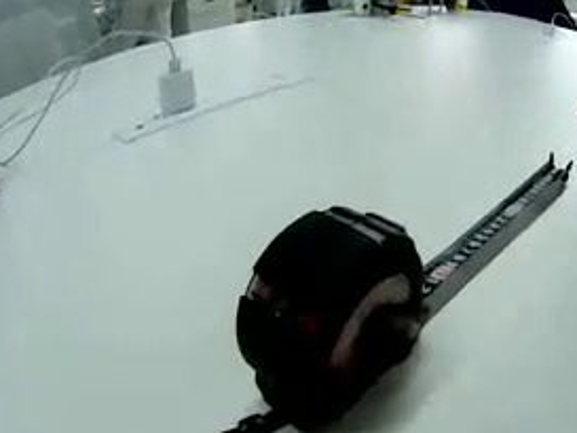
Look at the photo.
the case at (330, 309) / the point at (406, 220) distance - 0.19 metres.
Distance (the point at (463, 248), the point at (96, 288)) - 0.25 metres.
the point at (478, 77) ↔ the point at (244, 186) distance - 0.49 metres.
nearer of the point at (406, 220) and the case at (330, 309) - The case at (330, 309).
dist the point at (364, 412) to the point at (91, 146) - 0.45 metres.
